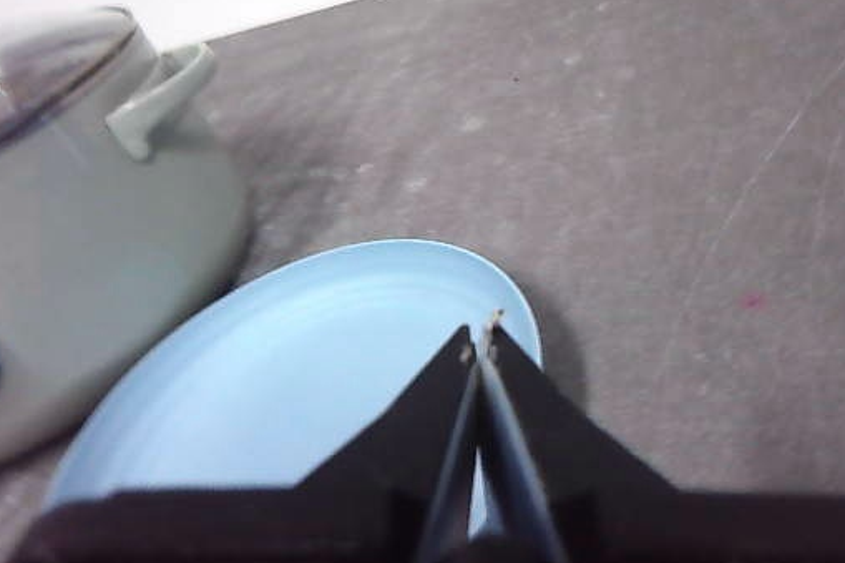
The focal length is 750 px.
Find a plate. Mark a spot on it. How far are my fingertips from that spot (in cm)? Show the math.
Where the fingertips would meet: pixel (479, 344), depth: about 13.4 cm
Plate: pixel (269, 381), depth: about 33.0 cm
Ahead = object depth - fingertip depth = 33.0 - 13.4 = 19.6 cm
Right of the fingertips: about -9.2 cm
Down from the fingertips: about 5.4 cm
Distance = sqrt(ahead^2 + right^2 + down^2) = sqrt(19.6^2 + (-9.2)^2 + 5.4^2) = 22.3 cm
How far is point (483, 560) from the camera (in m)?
0.073
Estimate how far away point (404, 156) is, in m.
0.475
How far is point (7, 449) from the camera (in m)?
0.325
